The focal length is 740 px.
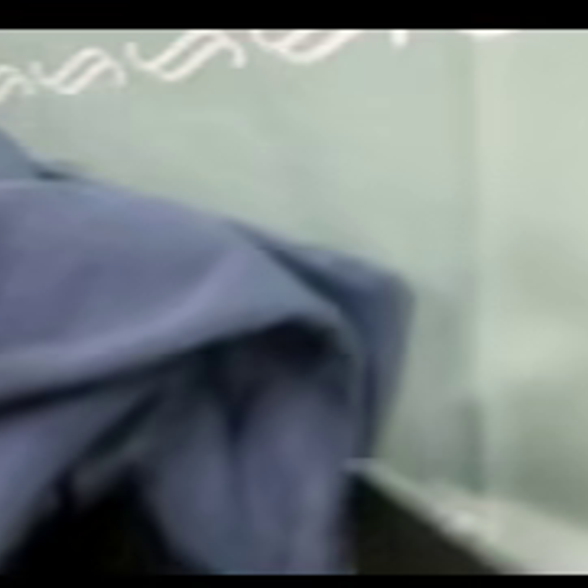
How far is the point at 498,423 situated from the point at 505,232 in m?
0.037

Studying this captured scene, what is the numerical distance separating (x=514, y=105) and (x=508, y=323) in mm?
36

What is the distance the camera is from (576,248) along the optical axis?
125mm

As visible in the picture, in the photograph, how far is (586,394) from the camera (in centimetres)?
13.1

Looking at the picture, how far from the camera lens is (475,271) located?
0.134 metres

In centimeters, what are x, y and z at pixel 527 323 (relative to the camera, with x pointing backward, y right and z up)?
(-13.2, 4.0, -0.5)

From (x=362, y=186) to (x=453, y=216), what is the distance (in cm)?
2.1

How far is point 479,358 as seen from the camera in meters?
0.138

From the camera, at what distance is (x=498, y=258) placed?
5.16 inches

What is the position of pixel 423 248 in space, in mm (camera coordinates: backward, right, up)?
(-139, 24, 8)

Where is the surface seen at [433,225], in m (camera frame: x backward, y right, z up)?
(-0.137, 0.025, 0.012)

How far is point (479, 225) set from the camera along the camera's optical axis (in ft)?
0.433

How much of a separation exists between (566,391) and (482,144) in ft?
0.147

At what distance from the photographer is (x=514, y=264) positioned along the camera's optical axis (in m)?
0.130

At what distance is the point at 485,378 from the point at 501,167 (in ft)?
0.124

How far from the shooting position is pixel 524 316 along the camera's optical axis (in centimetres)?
13.2

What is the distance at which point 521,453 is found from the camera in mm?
141
